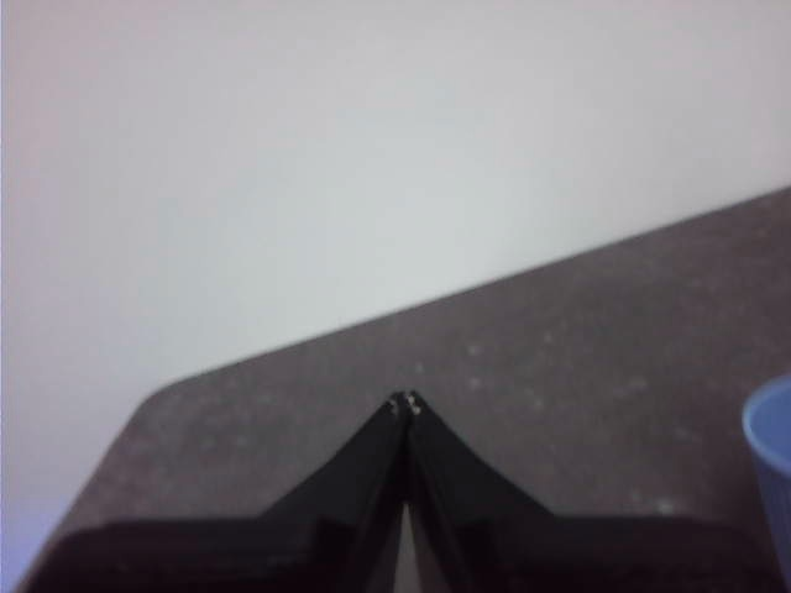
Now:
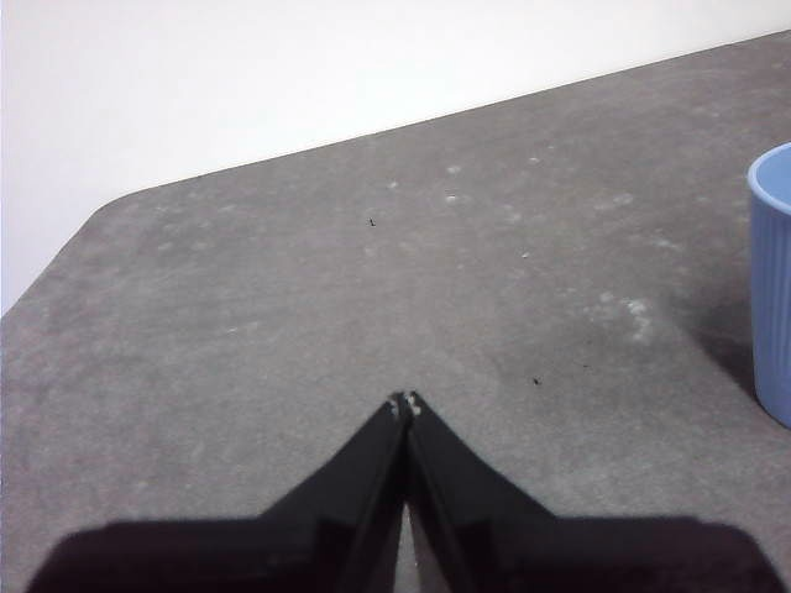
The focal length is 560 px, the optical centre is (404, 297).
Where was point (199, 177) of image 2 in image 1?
[238, 363]
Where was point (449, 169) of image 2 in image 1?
[470, 351]
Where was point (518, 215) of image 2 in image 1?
[539, 402]
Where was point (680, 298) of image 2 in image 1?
[704, 496]
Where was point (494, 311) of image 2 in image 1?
hidden
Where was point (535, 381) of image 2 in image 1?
out of view
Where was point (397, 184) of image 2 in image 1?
[423, 368]
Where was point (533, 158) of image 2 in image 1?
[547, 338]
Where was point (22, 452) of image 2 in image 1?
out of view
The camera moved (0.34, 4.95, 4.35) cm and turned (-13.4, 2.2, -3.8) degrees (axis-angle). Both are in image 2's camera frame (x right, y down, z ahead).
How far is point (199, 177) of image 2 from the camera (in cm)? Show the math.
Match in image 1: (238, 363)
Lens distortion: small
Corrected for the turn = (238, 363) rotated by (13.4, -2.2, 3.8) degrees = (214, 219)
Shift in y = 219 − 177 = 42 px
Pixels from centre = 219 − 297 = -78 px
Depth = (focal length × move down − pixels from centre × move ahead) / shift = (560 × 4.95 − (-78) × 4.35) / 42 = (2772 − (-339.3)) / 42 = 3111.3 / 42 = 74.1 cm
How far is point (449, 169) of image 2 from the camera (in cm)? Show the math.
Match in image 1: (470, 351)
Lens distortion: small
Corrected for the turn = (470, 351) rotated by (13.4, -2.2, 3.8) degrees = (449, 223)
Shift in y = 223 − 169 = 54 px
Pixels from centre = 223 − 297 = -74 px
Depth = (focal length × move down − pixels from centre × move ahead) / shift = (560 × 4.95 − (-74) × 4.35) / 54 = (2772 − (-321.9)) / 54 = 3093.9 / 54 = 57.3 cm
